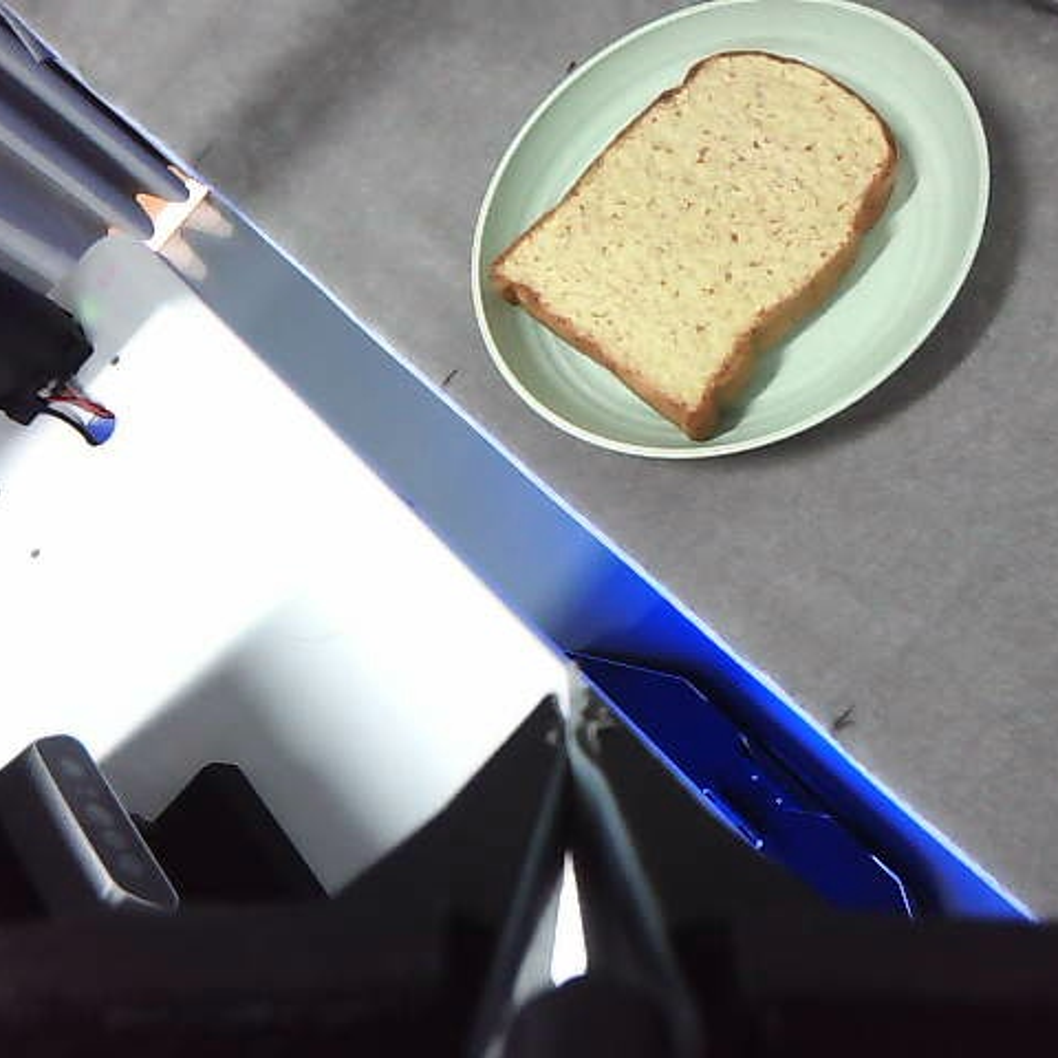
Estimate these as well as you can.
Input: width check, the bread located at (724, 210) vs 7 cm: is it wider
Output: yes
Input: Straight-line distance, the bread located at (724, 210) to the plate located at (900, 287)?
Output: From the bread located at (724, 210) to the plate located at (900, 287) it is 7 cm.
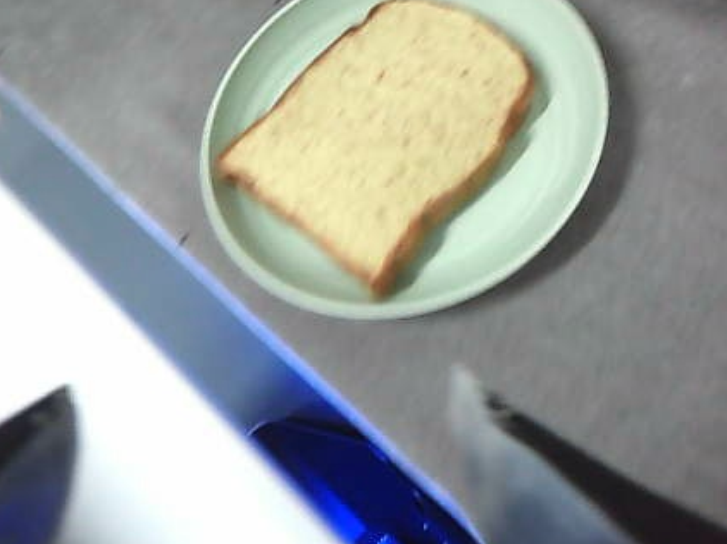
Input: Straight-line distance, the bread located at (393, 126) to the plate located at (546, 166)?
Output: From the bread located at (393, 126) to the plate located at (546, 166) it is 7 cm.
